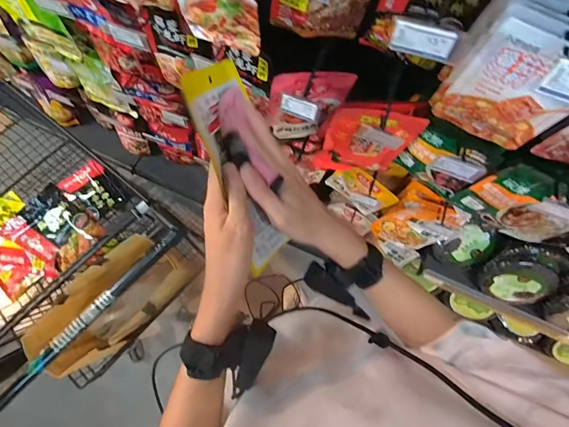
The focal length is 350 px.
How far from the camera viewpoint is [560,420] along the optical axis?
274 millimetres

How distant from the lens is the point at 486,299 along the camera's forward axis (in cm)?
116.1

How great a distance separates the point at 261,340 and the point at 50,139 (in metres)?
0.92

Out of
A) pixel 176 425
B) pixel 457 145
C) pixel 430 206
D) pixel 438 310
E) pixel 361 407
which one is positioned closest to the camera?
pixel 361 407

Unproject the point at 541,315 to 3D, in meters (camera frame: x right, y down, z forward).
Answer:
(0.773, 0.297, 1.114)

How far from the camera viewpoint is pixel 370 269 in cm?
41.4

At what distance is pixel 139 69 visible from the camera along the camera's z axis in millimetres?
867

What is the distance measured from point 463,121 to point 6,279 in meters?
1.07

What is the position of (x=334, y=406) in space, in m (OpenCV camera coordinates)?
(0.044, 0.172, 0.338)

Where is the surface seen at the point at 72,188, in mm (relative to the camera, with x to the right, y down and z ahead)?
(-540, -68, 869)

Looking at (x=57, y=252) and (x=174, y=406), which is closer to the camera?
(x=174, y=406)

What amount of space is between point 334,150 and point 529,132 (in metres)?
0.36

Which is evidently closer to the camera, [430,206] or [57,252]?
[57,252]

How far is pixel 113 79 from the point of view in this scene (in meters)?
1.03

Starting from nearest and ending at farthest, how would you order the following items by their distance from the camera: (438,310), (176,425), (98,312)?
1. (176,425)
2. (438,310)
3. (98,312)

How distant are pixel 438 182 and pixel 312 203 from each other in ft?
1.66

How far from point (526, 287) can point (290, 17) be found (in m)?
1.01

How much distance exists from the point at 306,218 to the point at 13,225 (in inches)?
31.14

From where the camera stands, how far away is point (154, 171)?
153.9 cm

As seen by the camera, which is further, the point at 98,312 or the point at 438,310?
the point at 98,312

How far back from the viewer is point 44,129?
94.1cm

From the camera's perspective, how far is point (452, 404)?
1.038ft

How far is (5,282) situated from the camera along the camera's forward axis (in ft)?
2.82
